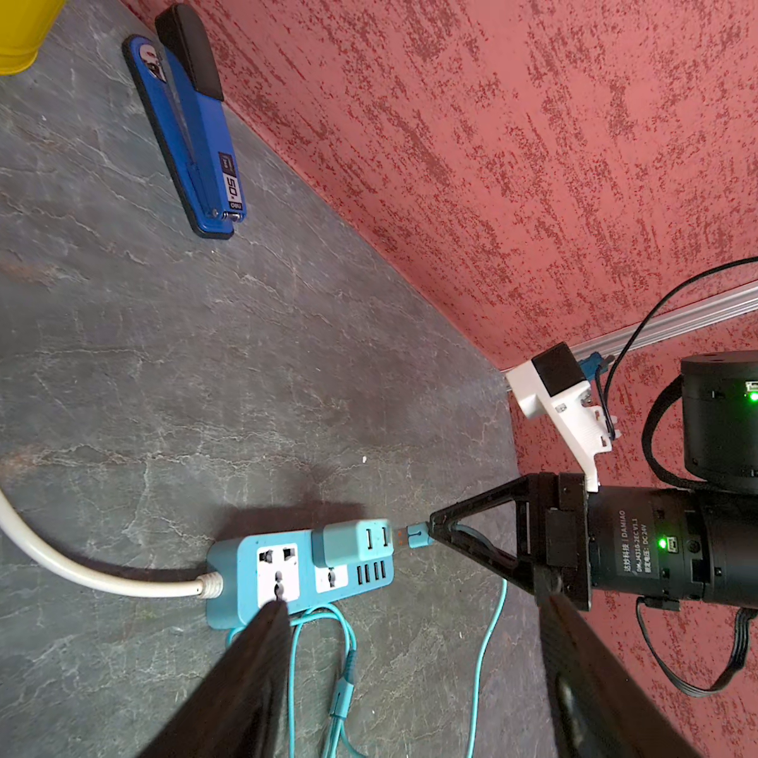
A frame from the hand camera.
1. How big is the power strip along its longest side?
Roughly 110 mm
